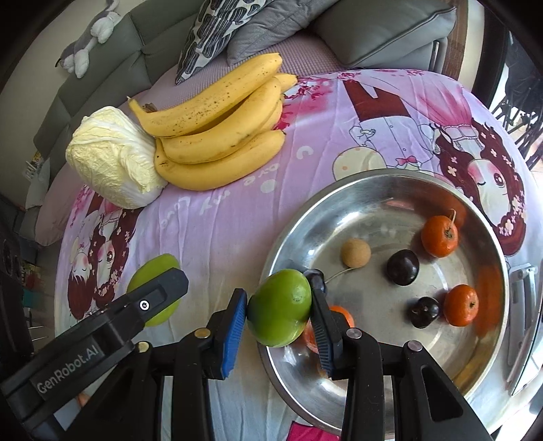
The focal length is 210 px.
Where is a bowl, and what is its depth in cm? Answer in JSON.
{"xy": [339, 190], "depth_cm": 17.1}
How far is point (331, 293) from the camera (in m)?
0.177
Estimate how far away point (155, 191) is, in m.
0.267
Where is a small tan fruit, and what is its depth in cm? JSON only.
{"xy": [356, 252], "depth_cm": 16.1}
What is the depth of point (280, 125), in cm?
26.1
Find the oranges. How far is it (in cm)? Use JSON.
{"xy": [439, 236], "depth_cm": 13.4}
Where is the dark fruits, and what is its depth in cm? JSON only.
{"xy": [403, 267], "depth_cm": 14.9}
